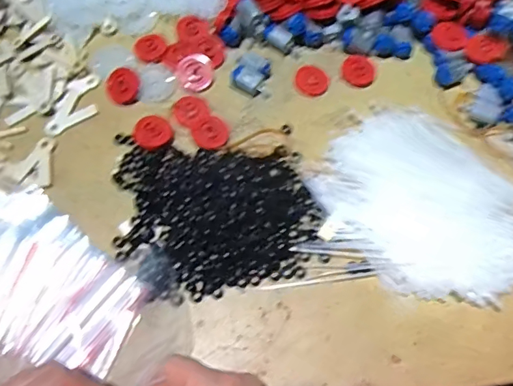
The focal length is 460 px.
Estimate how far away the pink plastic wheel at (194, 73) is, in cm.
42.6
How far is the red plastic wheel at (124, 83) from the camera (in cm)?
41.4
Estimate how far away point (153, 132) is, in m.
0.392
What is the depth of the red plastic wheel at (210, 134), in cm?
39.9
